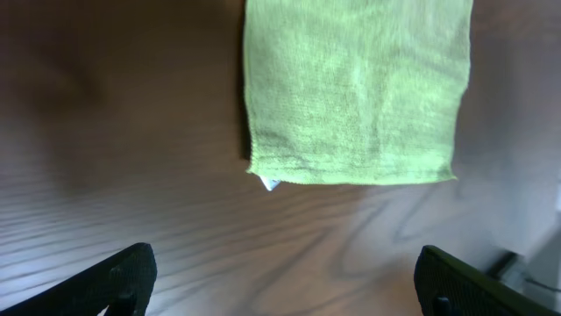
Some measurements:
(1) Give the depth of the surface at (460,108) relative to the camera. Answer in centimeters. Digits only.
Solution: 37.4
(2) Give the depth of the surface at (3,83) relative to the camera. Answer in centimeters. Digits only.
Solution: 12.8
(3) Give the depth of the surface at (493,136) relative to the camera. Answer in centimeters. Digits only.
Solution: 44.8
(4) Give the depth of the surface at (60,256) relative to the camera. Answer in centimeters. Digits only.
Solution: 14.8
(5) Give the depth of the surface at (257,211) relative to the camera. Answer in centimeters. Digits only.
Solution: 21.4
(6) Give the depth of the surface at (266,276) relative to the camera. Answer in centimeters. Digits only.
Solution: 22.6
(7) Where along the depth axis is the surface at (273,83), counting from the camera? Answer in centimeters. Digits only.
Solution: 20.8
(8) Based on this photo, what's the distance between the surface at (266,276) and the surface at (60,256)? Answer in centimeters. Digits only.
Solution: 13.6
